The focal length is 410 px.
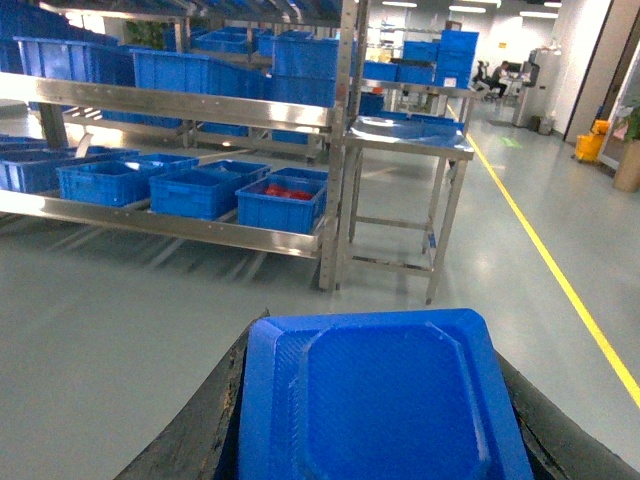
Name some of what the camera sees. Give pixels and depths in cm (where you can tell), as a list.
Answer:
- big blue plastic crate (204, 189): 184.3 cm
- shiny steel bottom shelf (179, 229)

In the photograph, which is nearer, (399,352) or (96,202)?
(399,352)

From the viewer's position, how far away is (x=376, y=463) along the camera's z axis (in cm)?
6.2

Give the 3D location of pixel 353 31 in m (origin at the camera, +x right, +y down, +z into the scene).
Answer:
(0.089, -0.814, 1.499)

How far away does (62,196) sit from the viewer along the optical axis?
1.905 metres

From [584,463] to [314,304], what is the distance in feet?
6.227

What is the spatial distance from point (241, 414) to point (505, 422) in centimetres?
4.3

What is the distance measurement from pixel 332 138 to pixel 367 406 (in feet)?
5.505

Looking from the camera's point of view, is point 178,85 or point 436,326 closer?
point 436,326

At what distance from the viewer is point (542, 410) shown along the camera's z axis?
7.0cm

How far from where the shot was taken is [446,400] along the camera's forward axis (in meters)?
0.066

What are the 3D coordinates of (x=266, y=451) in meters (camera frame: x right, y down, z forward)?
(-0.010, 0.031, 0.063)

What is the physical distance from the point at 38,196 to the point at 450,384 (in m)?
2.321

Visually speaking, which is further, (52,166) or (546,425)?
(52,166)

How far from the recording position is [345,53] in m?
1.535

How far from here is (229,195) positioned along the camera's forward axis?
2036 mm

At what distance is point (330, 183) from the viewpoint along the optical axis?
1.781m

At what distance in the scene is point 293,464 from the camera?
0.061 m
